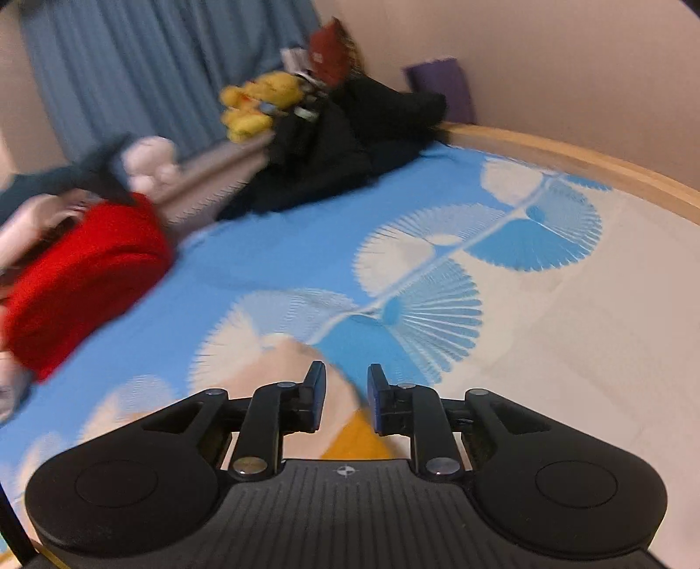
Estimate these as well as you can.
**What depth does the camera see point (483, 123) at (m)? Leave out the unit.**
1.116

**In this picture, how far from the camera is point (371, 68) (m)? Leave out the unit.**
1.162

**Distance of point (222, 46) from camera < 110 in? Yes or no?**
yes

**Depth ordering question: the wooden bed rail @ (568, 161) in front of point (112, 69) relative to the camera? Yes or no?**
yes

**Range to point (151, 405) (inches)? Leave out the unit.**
17.0

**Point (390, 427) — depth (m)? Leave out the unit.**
0.092

